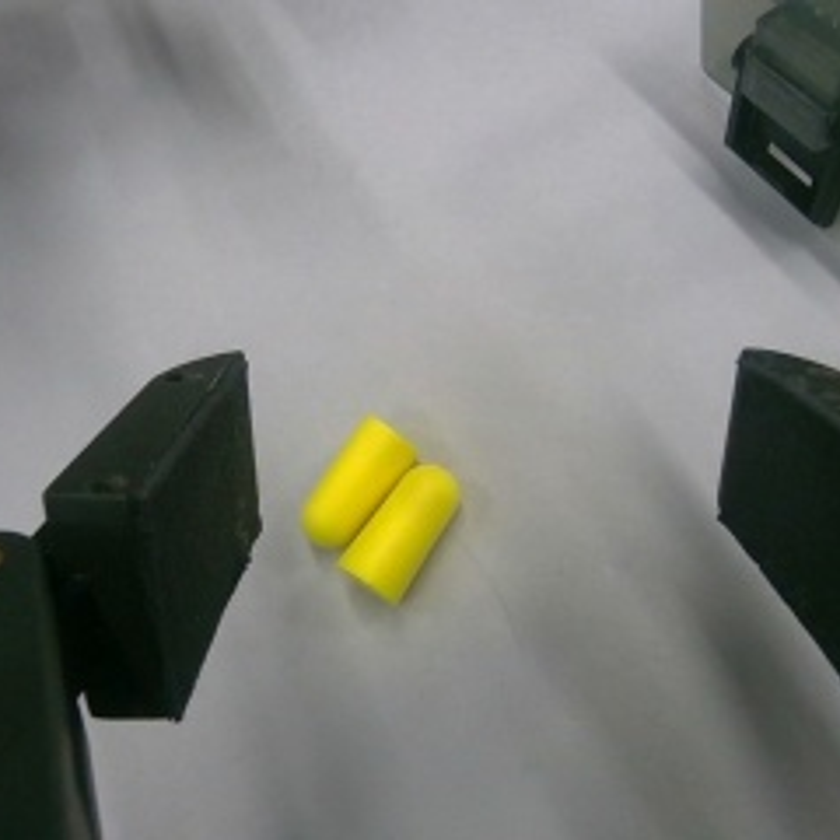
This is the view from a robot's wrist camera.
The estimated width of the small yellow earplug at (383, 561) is 1 centimetre.
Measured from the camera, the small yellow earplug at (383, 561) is 13 centimetres away.
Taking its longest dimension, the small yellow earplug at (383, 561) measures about 2 centimetres.
